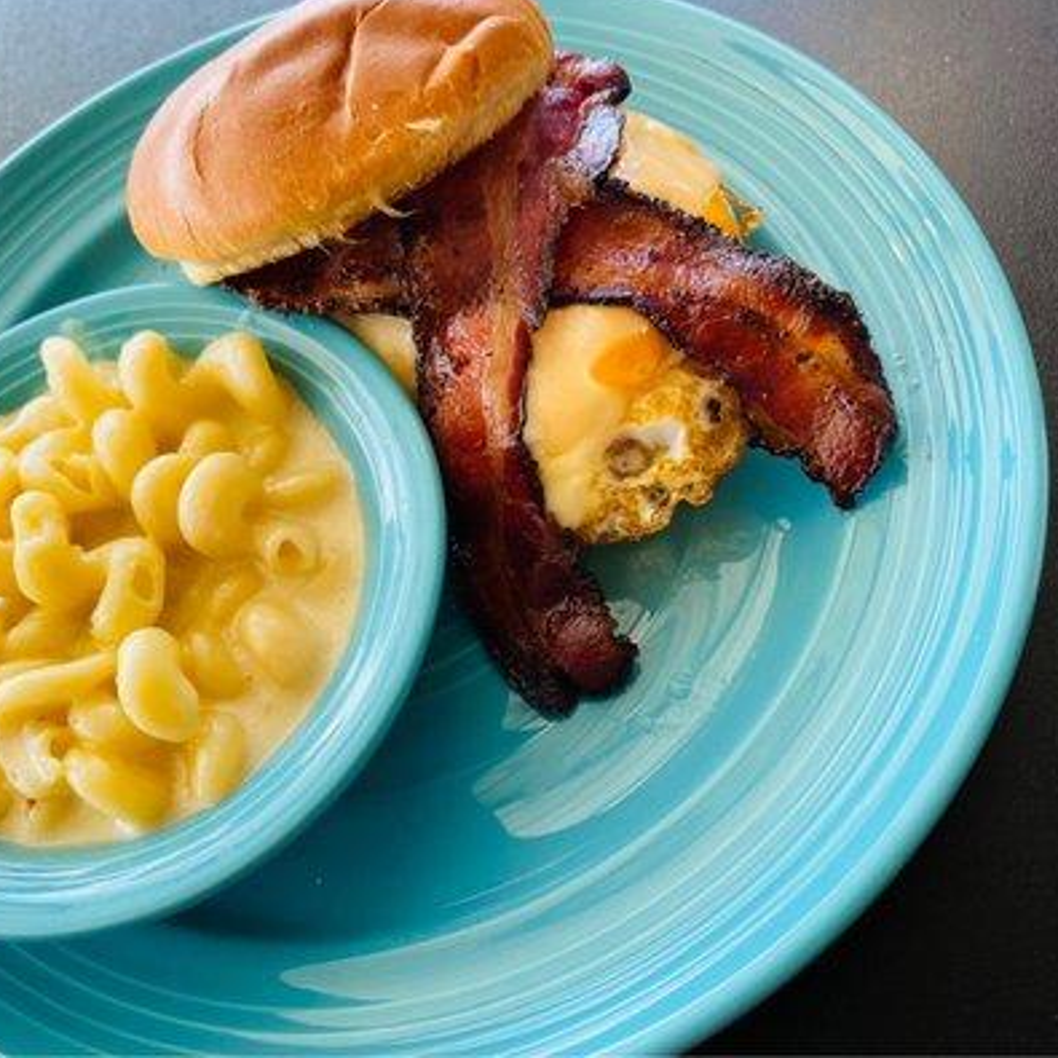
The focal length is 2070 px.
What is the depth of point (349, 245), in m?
0.454
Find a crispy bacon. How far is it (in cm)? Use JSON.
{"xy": [486, 379], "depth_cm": 44.4}
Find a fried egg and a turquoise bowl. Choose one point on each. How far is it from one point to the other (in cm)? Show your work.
Fried egg: at (620, 379), depth ~ 43.8 cm
Turquoise bowl: at (204, 837), depth ~ 40.9 cm
Gap across the image ~ 12.5 cm
Depth gap = 43.8 - 40.9 = 2.9 cm
Distance = sqrt(gap across the image**2 + depth gap**2) = sqrt(12.5**2 + 2.9**2) = 12.8 cm
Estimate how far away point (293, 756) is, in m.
0.414
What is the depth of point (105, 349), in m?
0.485
